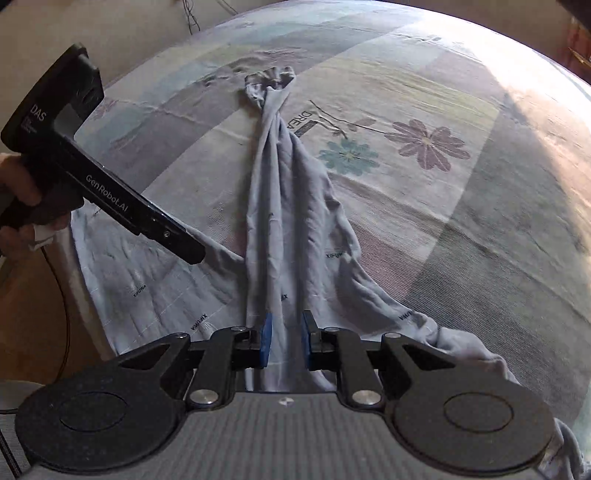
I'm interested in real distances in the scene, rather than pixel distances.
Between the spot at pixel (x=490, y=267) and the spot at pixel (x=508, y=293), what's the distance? 1.2 inches
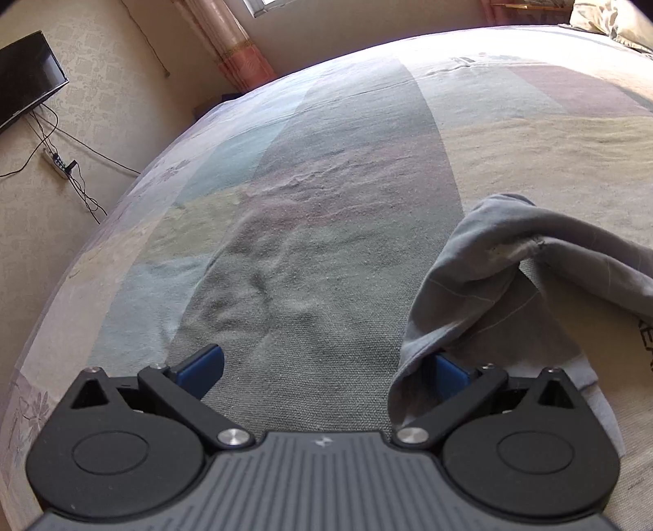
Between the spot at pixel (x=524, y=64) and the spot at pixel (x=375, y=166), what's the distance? 16.6 inches
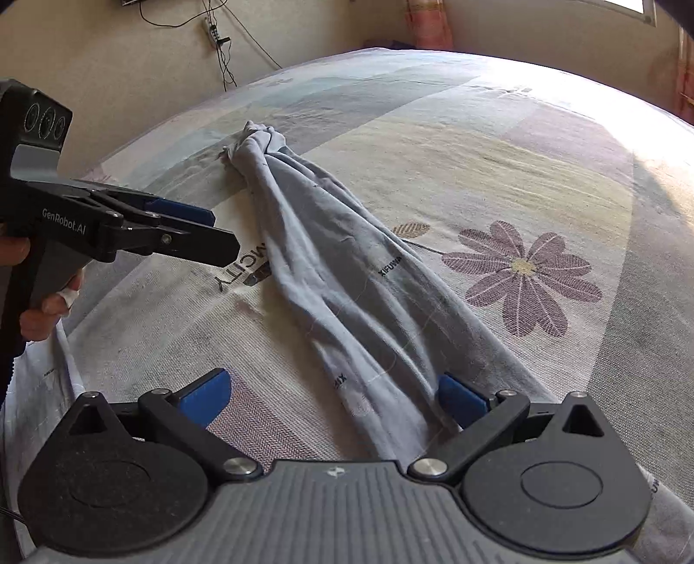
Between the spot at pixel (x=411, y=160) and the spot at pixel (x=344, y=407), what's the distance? 10.1 inches
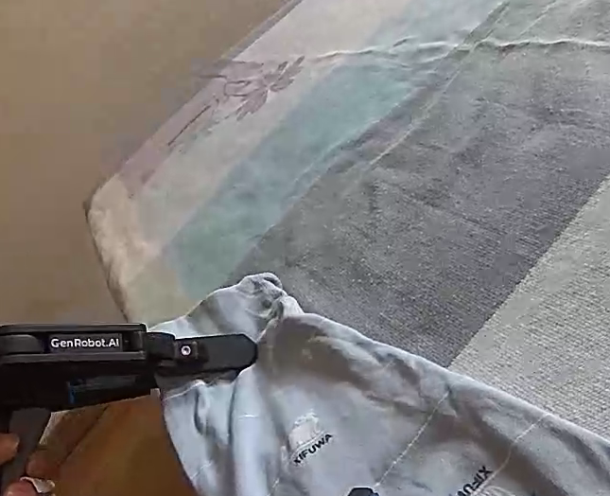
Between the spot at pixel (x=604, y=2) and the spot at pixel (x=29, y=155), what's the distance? 55.4 inches
